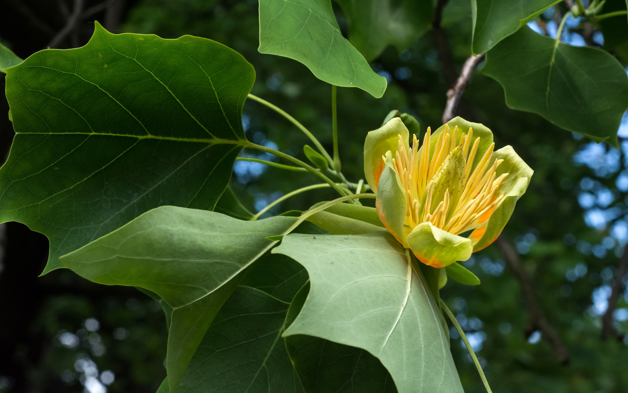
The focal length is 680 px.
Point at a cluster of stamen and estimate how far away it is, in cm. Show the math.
Pixel: (459, 183)
Edge pixels: (396, 154), (494, 207)
Span in pixels = √((494 − 396)² + (207 − 154)²) = 111 px
Physical span ≈ 3.7 cm
Distance = focal length × physical span / span in pixels = 680 × 3.7 / 111 = 22.7 cm
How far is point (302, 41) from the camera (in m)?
0.22
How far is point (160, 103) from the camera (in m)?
0.23
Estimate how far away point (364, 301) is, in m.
0.18
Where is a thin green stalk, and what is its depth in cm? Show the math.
Pixel: (297, 163)
Edge pixels: (249, 142), (345, 191)
Span in pixels = √((345 − 249)² + (191 − 142)²) = 108 px
Physical span ≈ 4.0 cm
Distance = focal length × physical span / span in pixels = 680 × 4.0 / 108 = 25.2 cm
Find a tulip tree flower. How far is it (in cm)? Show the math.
Pixel: (443, 187)
Edge pixels: (364, 166), (514, 206)
Span in pixels = √((514 − 364)² + (206 − 166)²) = 155 px
Physical span ≈ 5.1 cm
Distance = focal length × physical span / span in pixels = 680 × 5.1 / 155 = 22.4 cm
